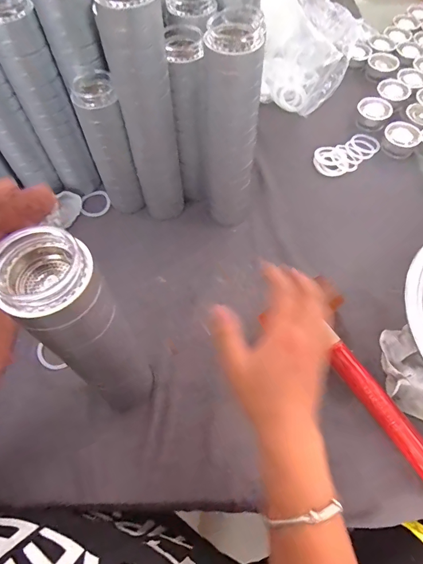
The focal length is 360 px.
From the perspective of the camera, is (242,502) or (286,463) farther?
(242,502)

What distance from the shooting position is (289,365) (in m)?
0.314

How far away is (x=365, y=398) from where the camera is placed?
0.427m

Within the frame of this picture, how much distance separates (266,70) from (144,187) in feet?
1.168

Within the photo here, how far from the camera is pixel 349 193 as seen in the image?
64.4 centimetres

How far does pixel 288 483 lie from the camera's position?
29.8 centimetres

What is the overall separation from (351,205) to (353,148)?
0.390 feet

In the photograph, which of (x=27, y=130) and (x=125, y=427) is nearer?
(x=125, y=427)

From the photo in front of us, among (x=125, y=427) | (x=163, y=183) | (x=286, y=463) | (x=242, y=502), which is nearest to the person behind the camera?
(x=286, y=463)

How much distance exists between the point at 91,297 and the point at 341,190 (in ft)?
1.765

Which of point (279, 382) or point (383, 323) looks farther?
point (383, 323)

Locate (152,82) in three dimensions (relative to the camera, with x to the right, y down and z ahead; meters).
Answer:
(-0.070, -0.236, 0.433)

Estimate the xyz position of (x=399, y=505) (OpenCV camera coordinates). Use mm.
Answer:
(215, 257, 410)

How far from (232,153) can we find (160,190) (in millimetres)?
153

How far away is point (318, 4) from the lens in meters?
0.733

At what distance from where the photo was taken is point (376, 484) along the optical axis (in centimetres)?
40.9

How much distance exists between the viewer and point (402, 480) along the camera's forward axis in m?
0.409

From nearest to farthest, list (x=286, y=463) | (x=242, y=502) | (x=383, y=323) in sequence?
(x=286, y=463) < (x=242, y=502) < (x=383, y=323)

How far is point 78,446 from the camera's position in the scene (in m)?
0.437

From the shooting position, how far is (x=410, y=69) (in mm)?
733

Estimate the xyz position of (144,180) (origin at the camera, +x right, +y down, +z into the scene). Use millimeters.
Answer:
(-105, -159, 574)

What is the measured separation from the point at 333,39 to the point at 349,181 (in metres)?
0.356

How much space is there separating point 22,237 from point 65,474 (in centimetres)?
31.1
